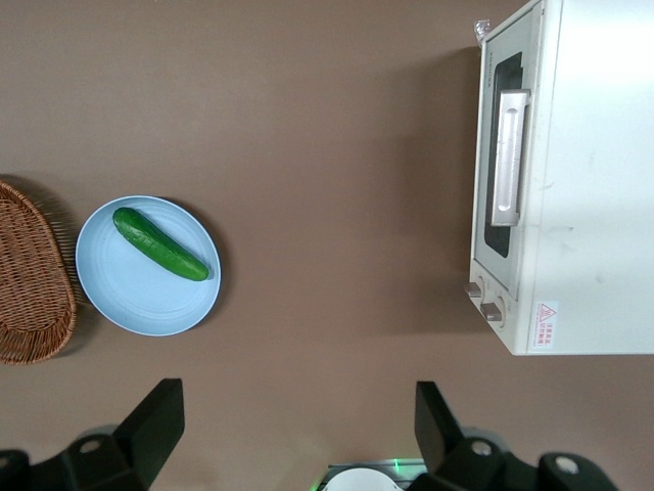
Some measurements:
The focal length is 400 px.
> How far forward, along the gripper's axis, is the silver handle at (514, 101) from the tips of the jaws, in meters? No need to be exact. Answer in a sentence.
Projected onto the approach axis, the distance from the fingertips to the silver handle at (514, 101) comes to 0.24m.
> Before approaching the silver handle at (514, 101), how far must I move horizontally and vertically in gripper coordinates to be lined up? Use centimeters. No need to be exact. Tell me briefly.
The gripper should go 18cm right and 16cm up.
